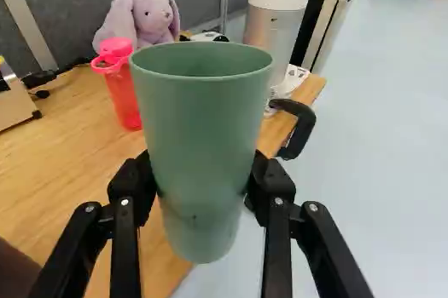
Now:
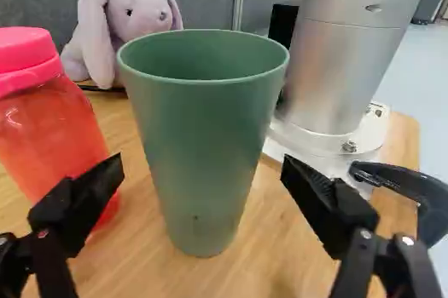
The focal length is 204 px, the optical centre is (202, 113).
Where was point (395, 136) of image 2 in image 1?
[306, 88]
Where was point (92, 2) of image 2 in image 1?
[124, 8]
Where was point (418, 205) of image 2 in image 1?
[297, 117]
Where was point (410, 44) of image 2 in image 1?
[399, 15]
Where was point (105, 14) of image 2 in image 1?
[132, 15]
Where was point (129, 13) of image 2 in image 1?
[147, 14]
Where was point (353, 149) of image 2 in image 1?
[274, 93]
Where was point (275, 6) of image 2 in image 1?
out of view
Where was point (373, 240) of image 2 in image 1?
on the gripper
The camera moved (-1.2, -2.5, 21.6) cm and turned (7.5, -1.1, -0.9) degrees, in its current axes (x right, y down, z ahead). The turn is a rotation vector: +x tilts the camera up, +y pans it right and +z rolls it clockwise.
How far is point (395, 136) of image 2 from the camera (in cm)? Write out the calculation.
Match in image 1: (306, 88)
Lens distortion: small
Corrected for the turn = (306, 88) rotated by (-7.5, 1.1, 0.9) degrees = (310, 116)
Disparity in x = 310 − 395 = -85 px
Pixels from centre = 310 − 202 = 108 px
Depth = (focal length × move right − pixels from centre × move ahead) / disparity = (204 × (-1.2) − 108 × 21.6) / (-85) = (-244.8 − 2332.8) / (-85) = -2577.6 / (-85) = 30.3 cm
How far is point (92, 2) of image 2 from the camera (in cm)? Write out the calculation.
Match in image 1: (124, 8)
Lens distortion: small
Corrected for the turn = (124, 8) rotated by (-7.5, 1.1, 0.9) degrees = (134, 39)
Disparity in x = 134 − 92 = 42 px
Pixels from centre = 134 − 202 = -68 px
Depth = (focal length × move right − pixels from centre × move ahead) / disparity = (204 × (-1.2) − (-68) × 21.6) / 42 = (-244.8 − (-1468.8)) / 42 = 1224 / 42 = 29.1 cm
